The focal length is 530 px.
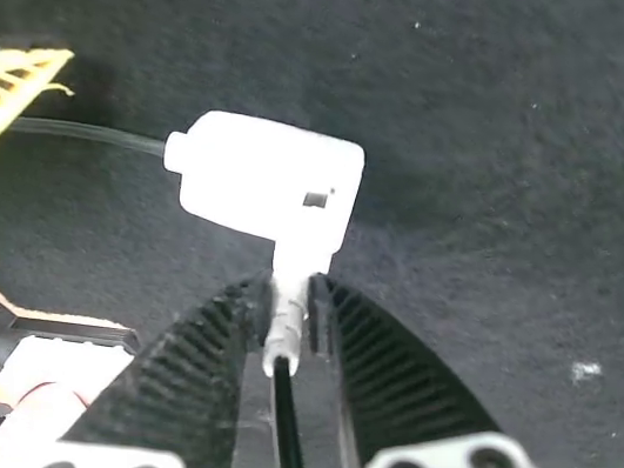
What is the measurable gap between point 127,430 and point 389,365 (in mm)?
46

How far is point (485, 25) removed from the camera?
124 millimetres

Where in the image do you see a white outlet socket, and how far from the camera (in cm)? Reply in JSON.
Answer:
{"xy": [267, 185], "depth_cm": 14.4}

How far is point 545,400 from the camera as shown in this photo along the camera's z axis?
0.689ft

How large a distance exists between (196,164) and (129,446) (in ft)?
0.27

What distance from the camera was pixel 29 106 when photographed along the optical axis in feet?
0.55

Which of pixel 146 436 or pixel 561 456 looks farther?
pixel 561 456

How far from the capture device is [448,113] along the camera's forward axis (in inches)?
5.51

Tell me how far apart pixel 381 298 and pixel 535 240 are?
2.21 inches

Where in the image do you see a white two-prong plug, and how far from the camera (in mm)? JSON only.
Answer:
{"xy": [299, 263], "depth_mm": 140}

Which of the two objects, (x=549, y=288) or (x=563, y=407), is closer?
(x=549, y=288)

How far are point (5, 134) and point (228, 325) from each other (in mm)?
117

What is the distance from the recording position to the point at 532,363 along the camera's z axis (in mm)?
198

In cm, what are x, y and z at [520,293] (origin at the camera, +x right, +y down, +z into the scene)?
(6.9, 2.0, 17.6)

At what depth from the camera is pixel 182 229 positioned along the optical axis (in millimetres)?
189

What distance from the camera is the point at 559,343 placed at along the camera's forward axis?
18.8 centimetres

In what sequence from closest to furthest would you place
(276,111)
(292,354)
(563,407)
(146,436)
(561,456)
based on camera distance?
(146,436) → (292,354) → (276,111) → (563,407) → (561,456)

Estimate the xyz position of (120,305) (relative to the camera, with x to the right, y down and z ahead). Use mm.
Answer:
(-80, 29, 225)

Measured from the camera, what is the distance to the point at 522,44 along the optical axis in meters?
0.12
